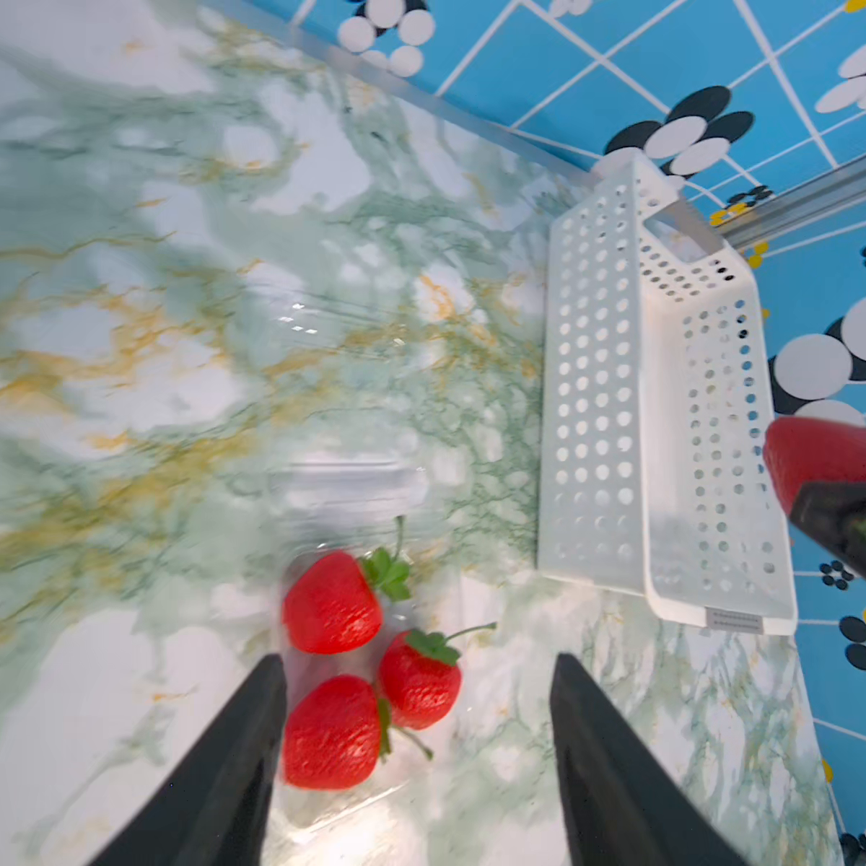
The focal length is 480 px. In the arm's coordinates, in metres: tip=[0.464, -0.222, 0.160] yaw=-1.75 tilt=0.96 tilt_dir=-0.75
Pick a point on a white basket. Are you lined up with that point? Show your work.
White basket: pixel (662, 521)
Spot straight below the gripper: (202, 620)
Gap right in the picture ~ 0.377 m
Gap up in the picture ~ 0.054 m
Picture right, in the arm's axes = (cos(yaw), sin(yaw)) = (cos(-1.75), sin(-1.75)) = (-0.178, -0.984)
Picture up, in the arm's axes = (-sin(yaw), cos(yaw)) = (0.984, -0.178)
Move = gap right * picture right + gap up * picture up = 0.377 * (-0.178, -0.984) + 0.054 * (0.984, -0.178) = (-0.014, -0.381) m
Goal = tip + move = (0.464, -0.222) + (-0.014, -0.381) = (0.450, -0.603) m
Distance to move = sqrt((-0.014)**2 + (-0.381)**2) = 0.381 m
Lined up (within 0.02 m)? 0.381 >= 0.02, so no
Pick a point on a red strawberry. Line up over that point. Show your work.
Red strawberry: pixel (816, 449)
Spot straight below the gripper: (202, 620)
Gap right in the picture ~ 0.161 m
Gap up in the picture ~ 0.058 m
Picture right, in the arm's axes = (cos(yaw), sin(yaw)) = (cos(-1.75), sin(-1.75)) = (-0.178, -0.984)
Picture up, in the arm's axes = (-sin(yaw), cos(yaw)) = (0.984, -0.178)
Move = gap right * picture right + gap up * picture up = 0.161 * (-0.178, -0.984) + 0.058 * (0.984, -0.178) = (0.028, -0.169) m
Goal = tip + move = (0.464, -0.222) + (0.028, -0.169) = (0.492, -0.391) m
Distance to move = sqrt(0.028**2 + (-0.169)**2) = 0.171 m
Lined up to begin with (within 0.02 m)? 0.171 >= 0.02, so no
